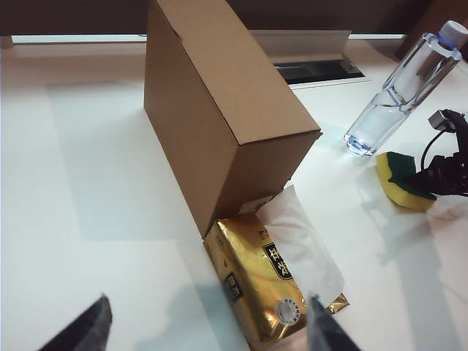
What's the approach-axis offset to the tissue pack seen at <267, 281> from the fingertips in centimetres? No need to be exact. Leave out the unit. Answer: 17
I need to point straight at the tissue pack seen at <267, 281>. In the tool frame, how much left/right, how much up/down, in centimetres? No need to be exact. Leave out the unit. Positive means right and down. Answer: +3, +17
